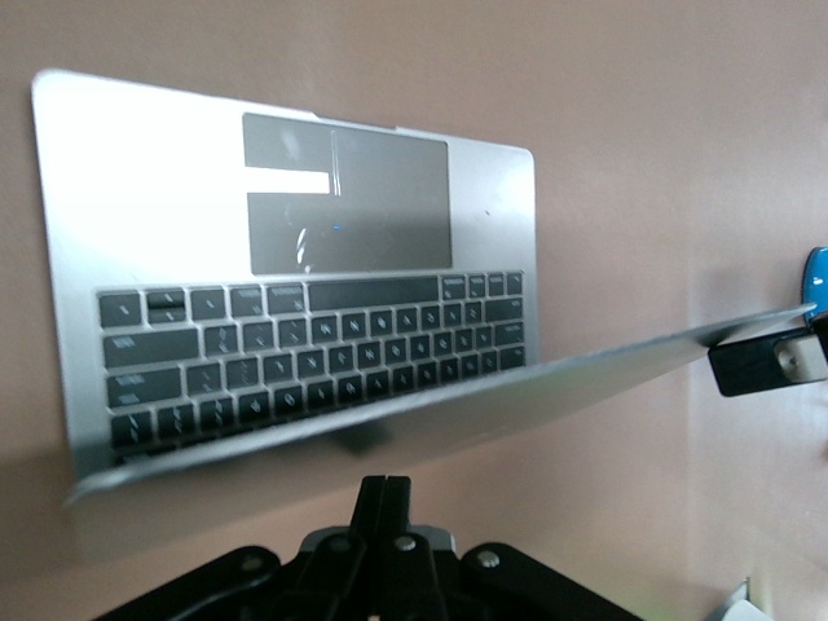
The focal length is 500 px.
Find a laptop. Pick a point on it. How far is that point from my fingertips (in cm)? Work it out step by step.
Where the fingertips would meet: pixel (386, 505), depth: about 16.4 cm
Laptop: pixel (274, 272), depth: about 26.8 cm
Forward = object depth - fingertip depth = 26.8 - 16.4 = 10.4 cm
Right of the fingertips: about -6.6 cm
Down from the fingertips: about -8.6 cm
Distance = sqrt(forward^2 + right^2 + down^2) = sqrt(10.4^2 + (-6.6)^2 + (-8.6)^2) = 15.0 cm
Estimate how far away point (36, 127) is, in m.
0.20
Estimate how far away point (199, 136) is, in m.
0.24
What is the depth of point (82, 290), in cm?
21.7
